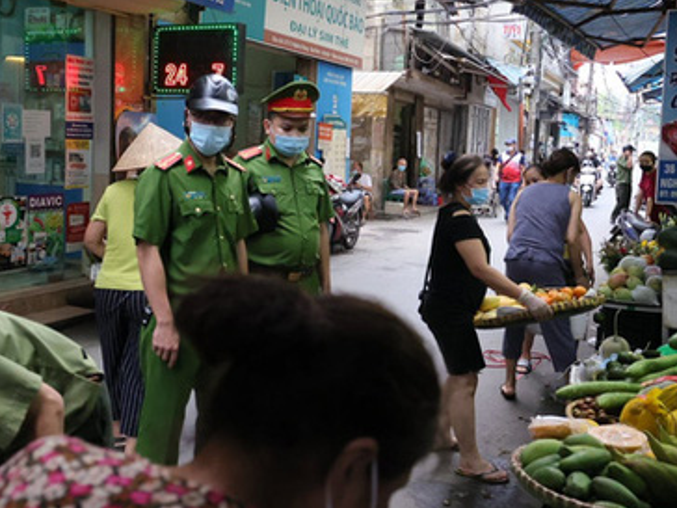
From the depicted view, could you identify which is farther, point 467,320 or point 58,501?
point 467,320

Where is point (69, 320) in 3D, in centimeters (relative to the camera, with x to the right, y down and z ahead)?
(-254, 63, 709)

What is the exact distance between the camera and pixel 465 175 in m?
4.15

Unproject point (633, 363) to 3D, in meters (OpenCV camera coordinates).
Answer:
(1.71, 0.63, 4.57)

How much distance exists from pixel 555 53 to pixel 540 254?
27.8 meters

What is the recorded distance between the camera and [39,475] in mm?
998

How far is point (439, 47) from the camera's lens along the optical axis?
69.2 feet

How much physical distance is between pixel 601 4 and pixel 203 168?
23.5 feet

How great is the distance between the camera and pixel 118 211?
14.4 feet

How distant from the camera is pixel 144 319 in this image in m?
4.12

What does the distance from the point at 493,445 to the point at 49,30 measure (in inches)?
224

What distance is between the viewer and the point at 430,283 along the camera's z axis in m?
4.35

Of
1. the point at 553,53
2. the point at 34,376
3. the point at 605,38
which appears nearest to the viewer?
the point at 34,376

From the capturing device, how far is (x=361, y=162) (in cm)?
2013

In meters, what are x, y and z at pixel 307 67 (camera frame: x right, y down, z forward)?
(-0.52, -3.15, 12.69)

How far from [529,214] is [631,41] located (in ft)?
25.4

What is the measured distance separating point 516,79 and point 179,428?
22.3 metres

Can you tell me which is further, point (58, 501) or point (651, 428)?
point (651, 428)

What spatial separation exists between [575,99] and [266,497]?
48.5 m

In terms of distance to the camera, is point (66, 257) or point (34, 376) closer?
point (34, 376)

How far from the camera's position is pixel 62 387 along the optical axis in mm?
2407

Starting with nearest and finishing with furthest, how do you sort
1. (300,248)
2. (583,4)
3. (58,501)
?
1. (58,501)
2. (300,248)
3. (583,4)

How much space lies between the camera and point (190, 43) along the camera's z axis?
7.46 meters
